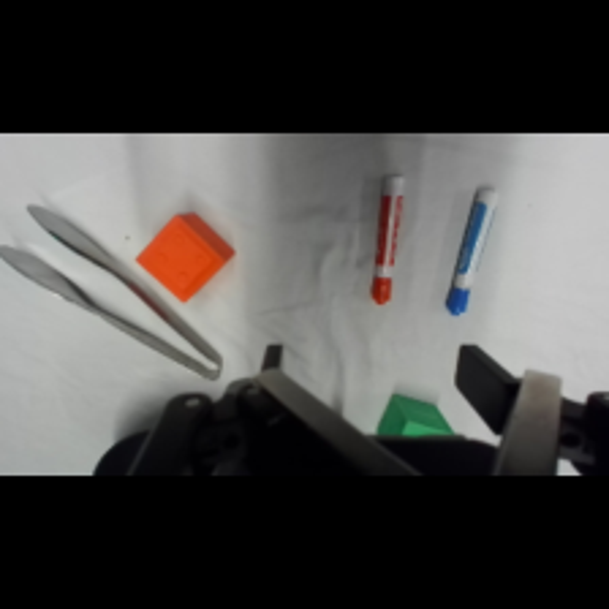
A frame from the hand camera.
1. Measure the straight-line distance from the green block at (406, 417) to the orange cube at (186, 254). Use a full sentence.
Going straight from the green block at (406, 417) to the orange cube at (186, 254) covers 0.280 m.
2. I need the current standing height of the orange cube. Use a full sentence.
As it sits, the orange cube is 0.050 m tall.
